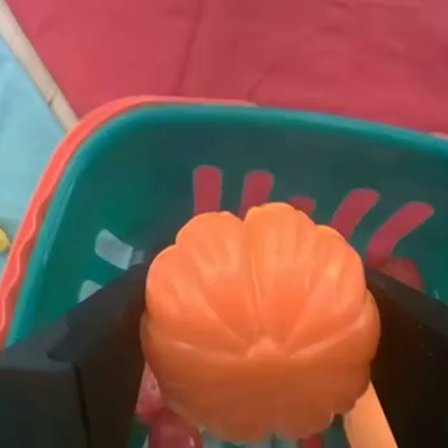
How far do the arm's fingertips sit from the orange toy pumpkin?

3.5 cm

